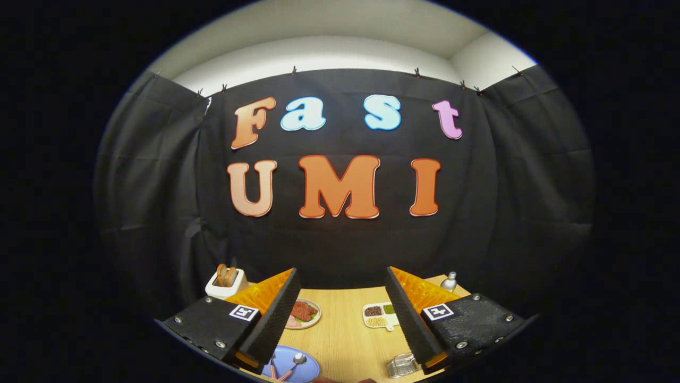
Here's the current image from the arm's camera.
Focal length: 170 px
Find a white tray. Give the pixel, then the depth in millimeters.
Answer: (380, 315), 462 mm
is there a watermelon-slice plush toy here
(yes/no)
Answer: No
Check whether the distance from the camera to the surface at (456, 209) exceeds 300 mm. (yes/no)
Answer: Yes
